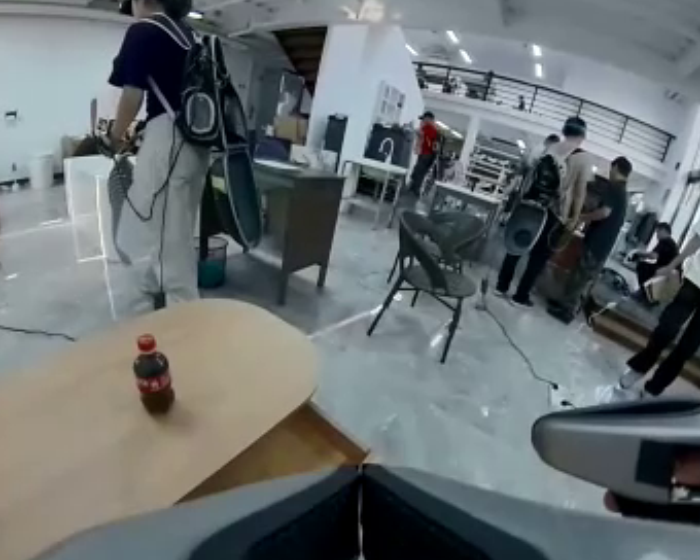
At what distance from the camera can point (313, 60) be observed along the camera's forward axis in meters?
5.11

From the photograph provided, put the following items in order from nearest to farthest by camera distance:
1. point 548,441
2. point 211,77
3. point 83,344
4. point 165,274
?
point 548,441 < point 83,344 < point 211,77 < point 165,274

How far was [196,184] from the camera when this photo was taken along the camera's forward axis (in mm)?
1246

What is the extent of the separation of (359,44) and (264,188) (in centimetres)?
360.8

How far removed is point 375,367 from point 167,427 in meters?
1.12

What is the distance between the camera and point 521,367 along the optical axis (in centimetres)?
174.6

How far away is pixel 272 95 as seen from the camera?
4919mm

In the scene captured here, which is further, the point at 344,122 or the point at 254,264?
the point at 344,122

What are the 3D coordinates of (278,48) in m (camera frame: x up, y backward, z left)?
(4.298, -5.090, 1.319)

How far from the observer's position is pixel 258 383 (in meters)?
0.64

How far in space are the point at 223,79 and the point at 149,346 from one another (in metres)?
1.10

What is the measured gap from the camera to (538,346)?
2051 millimetres

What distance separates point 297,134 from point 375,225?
1979 mm

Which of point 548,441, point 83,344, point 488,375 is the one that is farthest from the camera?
point 488,375

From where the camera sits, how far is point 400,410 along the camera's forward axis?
1243mm

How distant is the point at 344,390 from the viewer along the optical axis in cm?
129.7

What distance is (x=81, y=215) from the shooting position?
245.0cm

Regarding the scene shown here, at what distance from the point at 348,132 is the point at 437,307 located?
2.96 metres

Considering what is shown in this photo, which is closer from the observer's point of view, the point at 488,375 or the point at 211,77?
the point at 211,77

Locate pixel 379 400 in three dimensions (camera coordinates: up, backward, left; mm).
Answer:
(-524, -1281, -128)

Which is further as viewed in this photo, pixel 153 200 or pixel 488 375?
pixel 488 375

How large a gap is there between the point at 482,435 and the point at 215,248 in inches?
71.24

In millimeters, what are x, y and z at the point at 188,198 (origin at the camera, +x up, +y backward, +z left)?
(352, -1231, 677)
